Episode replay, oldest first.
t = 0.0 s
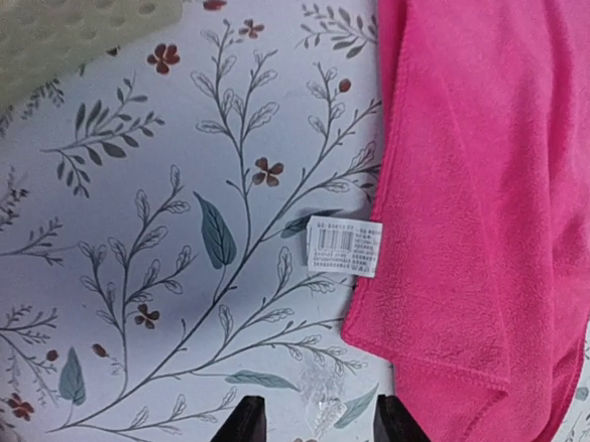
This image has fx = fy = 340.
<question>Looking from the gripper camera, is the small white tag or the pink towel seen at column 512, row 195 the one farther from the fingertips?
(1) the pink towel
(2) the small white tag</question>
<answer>(1) the pink towel</answer>
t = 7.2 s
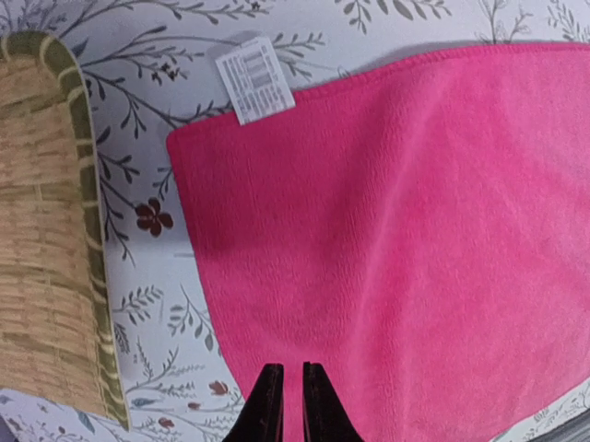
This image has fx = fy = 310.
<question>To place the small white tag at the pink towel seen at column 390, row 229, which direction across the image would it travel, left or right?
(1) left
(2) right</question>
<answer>(2) right</answer>
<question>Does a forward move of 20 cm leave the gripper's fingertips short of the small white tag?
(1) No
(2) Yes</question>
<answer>(1) No</answer>
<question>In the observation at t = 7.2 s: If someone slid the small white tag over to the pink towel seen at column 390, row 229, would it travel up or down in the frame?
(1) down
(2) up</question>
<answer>(1) down</answer>
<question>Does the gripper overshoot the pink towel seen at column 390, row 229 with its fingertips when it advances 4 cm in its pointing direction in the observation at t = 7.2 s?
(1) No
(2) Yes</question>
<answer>(1) No</answer>
